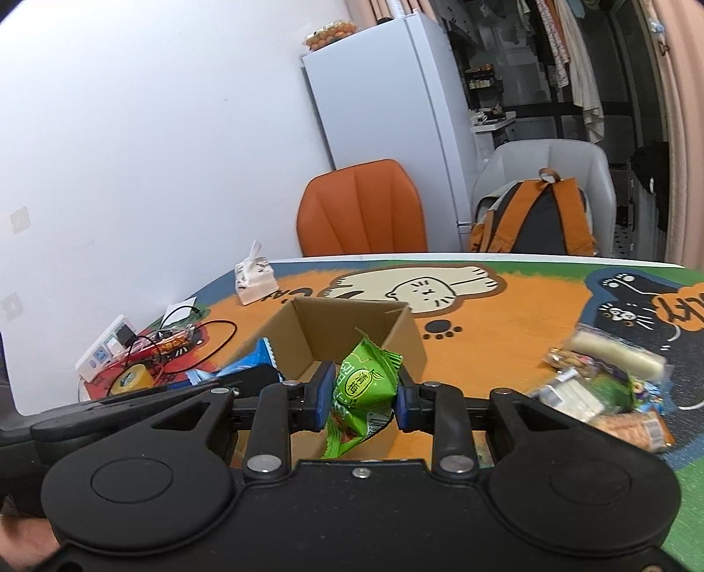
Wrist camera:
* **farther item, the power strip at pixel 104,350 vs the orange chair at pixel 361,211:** the orange chair
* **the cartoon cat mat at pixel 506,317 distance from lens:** 41.7 centimeters
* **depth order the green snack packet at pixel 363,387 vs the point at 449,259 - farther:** the point at 449,259
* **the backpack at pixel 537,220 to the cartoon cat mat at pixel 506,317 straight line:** 47.2 centimeters
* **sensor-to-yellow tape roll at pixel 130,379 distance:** 43.4 centimeters
